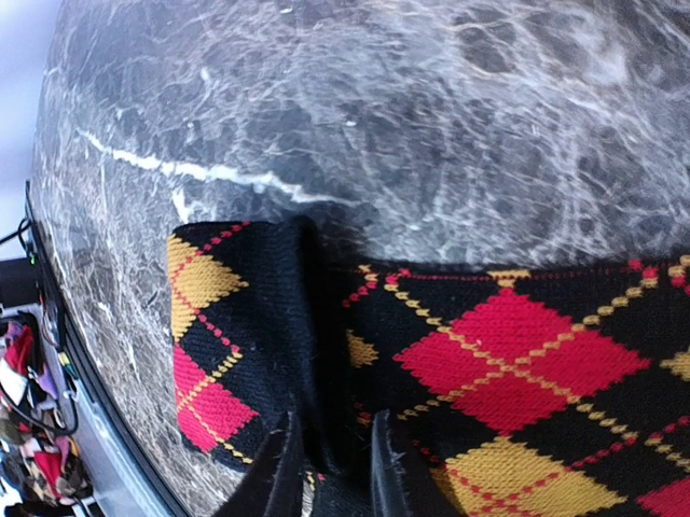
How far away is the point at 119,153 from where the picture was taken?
0.187 m

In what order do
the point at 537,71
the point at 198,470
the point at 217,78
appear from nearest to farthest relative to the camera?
the point at 537,71, the point at 217,78, the point at 198,470

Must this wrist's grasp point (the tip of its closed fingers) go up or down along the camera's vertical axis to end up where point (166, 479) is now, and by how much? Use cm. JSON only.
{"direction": "down", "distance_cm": 10.9}

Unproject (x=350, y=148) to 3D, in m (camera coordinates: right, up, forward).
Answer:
(0.004, 0.030, 0.096)

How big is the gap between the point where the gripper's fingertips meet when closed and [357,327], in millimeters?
34

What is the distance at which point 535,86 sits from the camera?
6.6 centimetres

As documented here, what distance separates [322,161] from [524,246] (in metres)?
0.059

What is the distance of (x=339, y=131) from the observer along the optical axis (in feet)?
0.321

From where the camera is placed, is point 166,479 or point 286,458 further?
point 166,479

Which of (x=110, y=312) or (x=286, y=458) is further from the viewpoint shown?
(x=110, y=312)

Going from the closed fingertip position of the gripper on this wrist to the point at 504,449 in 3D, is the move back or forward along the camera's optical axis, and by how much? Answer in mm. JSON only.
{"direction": "back", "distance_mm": 21}

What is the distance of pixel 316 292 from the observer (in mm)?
98

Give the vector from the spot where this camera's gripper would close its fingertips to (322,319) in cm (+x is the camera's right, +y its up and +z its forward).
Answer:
(-0.4, 3.6, 0.4)

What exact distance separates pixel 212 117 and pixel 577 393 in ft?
0.474

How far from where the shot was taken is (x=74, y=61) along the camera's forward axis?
25.3 centimetres

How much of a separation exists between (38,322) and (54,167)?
343 millimetres

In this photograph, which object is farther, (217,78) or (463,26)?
(217,78)

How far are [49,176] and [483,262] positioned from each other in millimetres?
443

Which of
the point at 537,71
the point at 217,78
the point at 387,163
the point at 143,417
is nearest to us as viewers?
the point at 537,71

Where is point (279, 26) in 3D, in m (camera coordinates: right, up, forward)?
(-0.018, 0.077, 0.105)

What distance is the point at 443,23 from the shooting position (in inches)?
2.97

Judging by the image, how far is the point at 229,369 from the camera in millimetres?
100

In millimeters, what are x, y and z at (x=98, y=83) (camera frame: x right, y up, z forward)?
(-171, 126, 209)

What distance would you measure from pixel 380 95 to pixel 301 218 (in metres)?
0.042

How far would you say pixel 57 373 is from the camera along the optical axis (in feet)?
1.372

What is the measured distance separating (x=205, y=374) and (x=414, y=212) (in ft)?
0.251

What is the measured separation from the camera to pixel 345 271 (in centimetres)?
9.7
